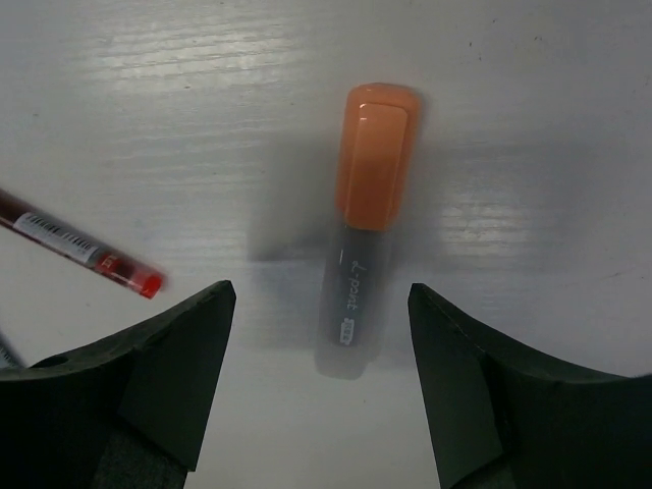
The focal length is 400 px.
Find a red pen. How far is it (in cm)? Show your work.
Position in the image: (57, 236)
Edge pixels: (70, 259), (83, 233)
Apparent span = √((83 - 70)² + (259 - 233)²) = 29 px
Physical span ≈ 1.2 cm
Distance = focal length × physical span / apparent span = 400 × 1.2 / 29 = 16.6 cm
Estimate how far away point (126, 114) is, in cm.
14.2
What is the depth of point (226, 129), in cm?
14.1
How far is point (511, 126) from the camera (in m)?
0.14
